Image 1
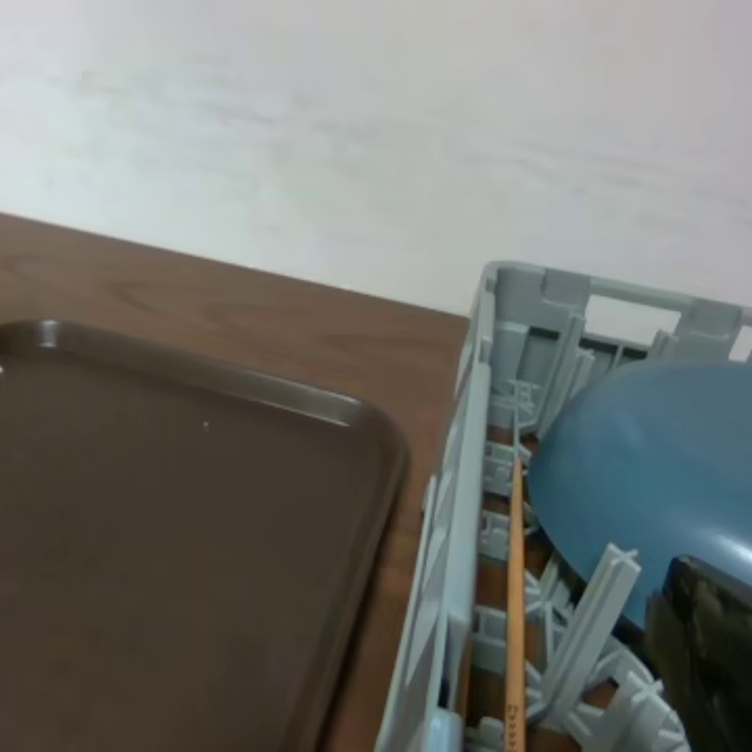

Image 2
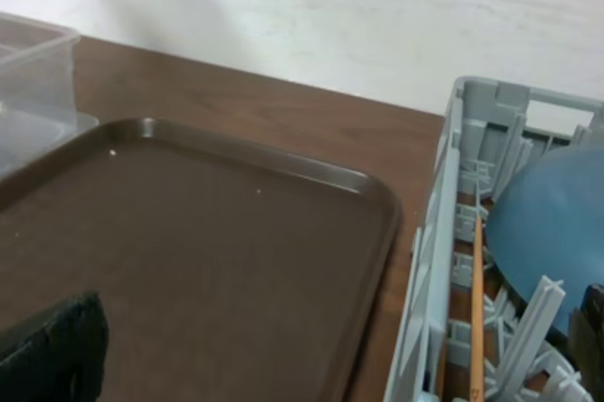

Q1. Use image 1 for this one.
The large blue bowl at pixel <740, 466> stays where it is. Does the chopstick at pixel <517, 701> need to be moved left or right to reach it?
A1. right

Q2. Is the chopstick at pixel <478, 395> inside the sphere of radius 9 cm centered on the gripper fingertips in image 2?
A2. no

